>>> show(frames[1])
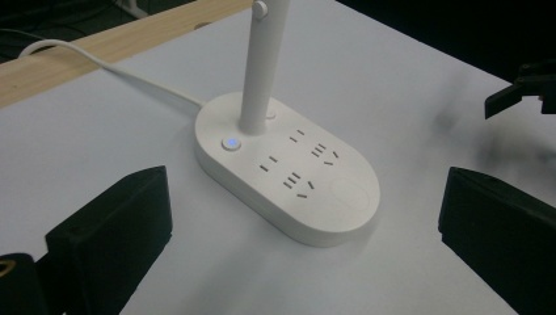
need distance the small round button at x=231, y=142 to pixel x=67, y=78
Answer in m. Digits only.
0.238
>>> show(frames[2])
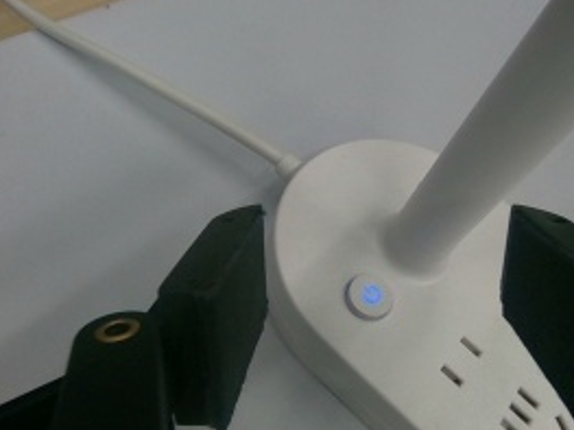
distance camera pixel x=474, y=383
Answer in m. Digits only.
0.146
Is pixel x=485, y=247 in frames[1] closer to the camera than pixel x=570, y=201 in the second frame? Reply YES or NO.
YES
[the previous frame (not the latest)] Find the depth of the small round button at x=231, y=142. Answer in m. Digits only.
0.243
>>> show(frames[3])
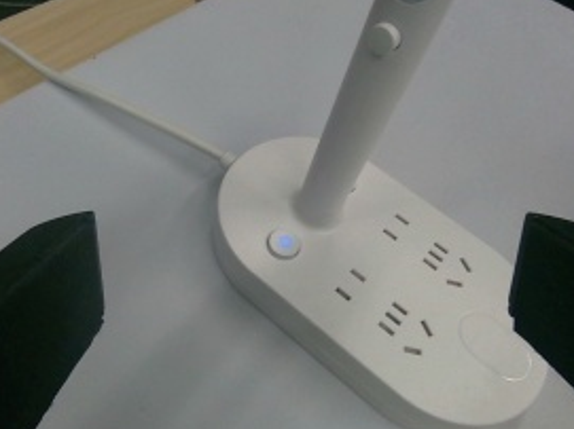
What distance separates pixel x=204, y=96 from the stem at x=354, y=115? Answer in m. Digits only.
0.167
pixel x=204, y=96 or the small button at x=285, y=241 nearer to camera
small button at x=285, y=241
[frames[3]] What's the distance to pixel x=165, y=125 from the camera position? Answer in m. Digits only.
0.267
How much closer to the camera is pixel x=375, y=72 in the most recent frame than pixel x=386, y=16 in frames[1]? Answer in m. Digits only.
0.480
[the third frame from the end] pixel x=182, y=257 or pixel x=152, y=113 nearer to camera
pixel x=182, y=257
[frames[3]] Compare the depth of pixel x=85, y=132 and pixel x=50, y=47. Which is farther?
pixel x=50, y=47
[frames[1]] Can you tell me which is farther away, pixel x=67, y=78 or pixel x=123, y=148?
pixel x=67, y=78
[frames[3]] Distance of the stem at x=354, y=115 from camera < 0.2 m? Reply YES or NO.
YES
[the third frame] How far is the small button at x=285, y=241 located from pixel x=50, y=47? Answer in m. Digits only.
0.253
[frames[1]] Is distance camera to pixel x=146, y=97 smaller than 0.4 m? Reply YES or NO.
YES
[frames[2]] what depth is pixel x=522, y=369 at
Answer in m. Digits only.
0.151
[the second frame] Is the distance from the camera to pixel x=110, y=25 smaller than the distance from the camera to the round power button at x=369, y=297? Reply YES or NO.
NO
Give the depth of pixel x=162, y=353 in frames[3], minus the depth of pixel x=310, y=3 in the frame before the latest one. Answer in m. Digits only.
-0.069
